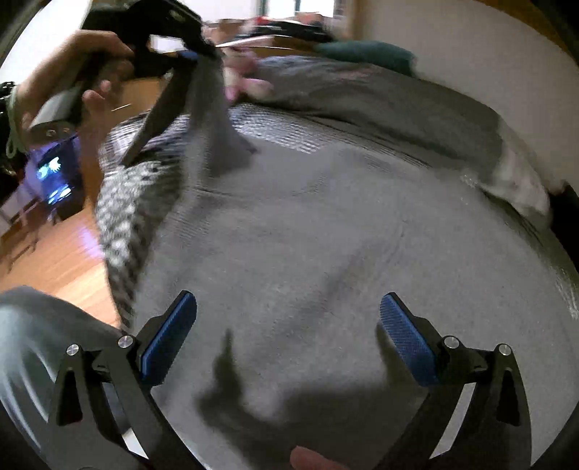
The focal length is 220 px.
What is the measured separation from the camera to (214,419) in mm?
90

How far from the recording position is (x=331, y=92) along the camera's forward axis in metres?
0.438

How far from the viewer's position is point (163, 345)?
2.82 inches

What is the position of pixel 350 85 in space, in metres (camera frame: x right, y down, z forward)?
(0.140, -0.348, 0.423)

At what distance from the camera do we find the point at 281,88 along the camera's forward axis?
50.7 centimetres

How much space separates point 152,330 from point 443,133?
0.504 meters

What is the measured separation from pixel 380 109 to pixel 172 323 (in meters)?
0.489

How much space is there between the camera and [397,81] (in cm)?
38.8

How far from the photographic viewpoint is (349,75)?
0.433 metres

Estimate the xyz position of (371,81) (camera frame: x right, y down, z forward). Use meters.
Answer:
(0.191, -0.359, 0.407)

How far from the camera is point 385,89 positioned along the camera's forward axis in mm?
390

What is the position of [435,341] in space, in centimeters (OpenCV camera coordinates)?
(5.8, 4.3, 6.8)

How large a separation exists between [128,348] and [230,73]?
724mm

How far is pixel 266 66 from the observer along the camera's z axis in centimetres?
57.1

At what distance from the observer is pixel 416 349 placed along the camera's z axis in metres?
0.074
